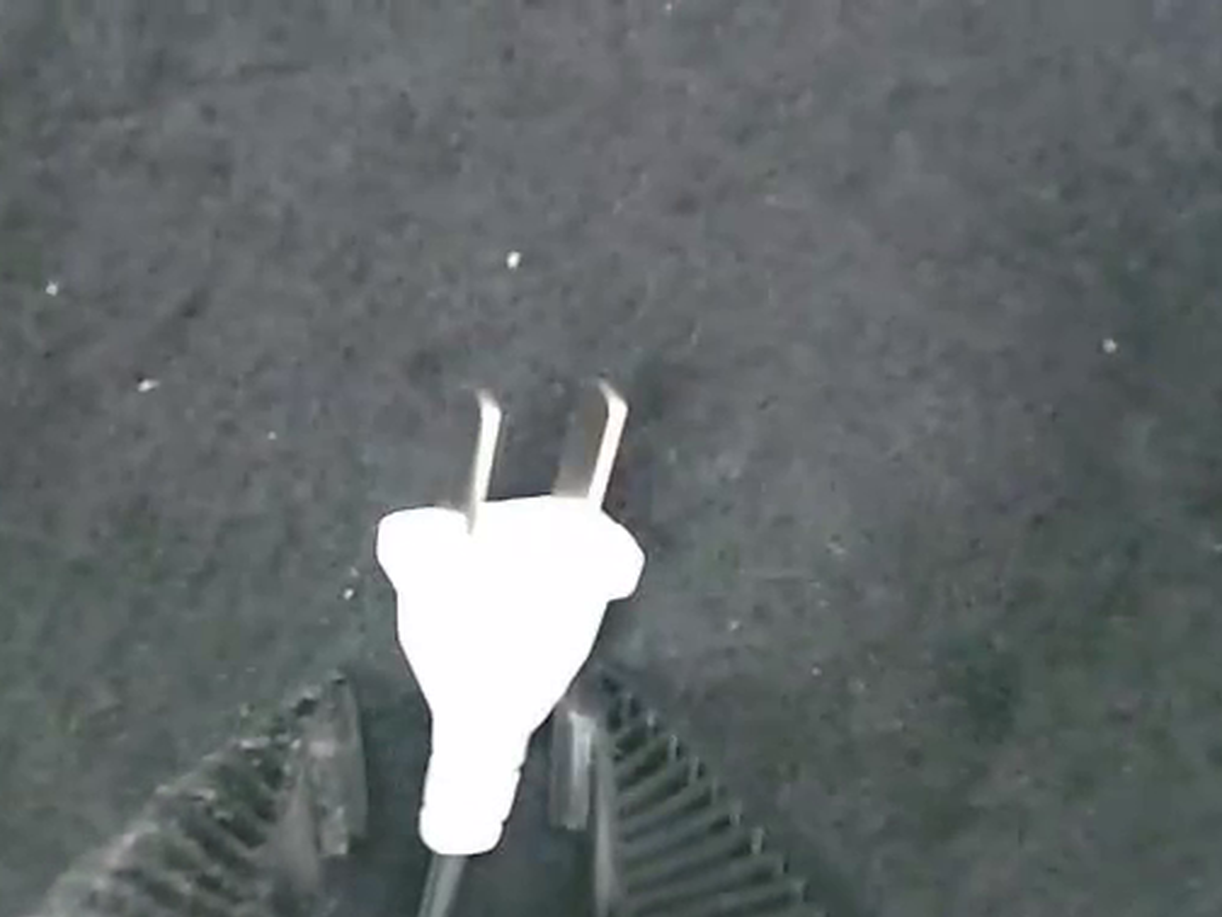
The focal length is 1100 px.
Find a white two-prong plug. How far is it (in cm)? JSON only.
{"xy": [507, 607], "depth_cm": 11.2}
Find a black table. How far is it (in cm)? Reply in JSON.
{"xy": [910, 292], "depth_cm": 11.2}
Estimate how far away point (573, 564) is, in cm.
11.1
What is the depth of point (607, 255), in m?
0.110
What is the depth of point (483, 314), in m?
0.110
